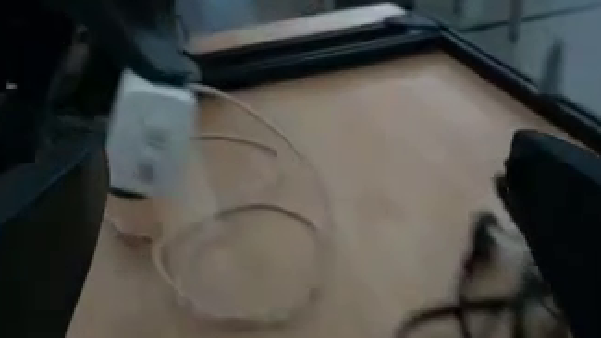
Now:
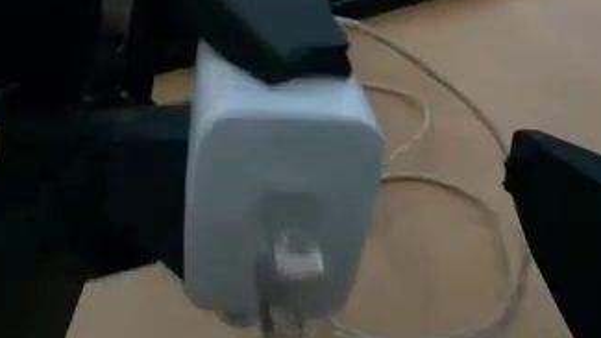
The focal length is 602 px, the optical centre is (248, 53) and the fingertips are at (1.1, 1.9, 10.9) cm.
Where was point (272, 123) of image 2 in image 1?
[153, 96]
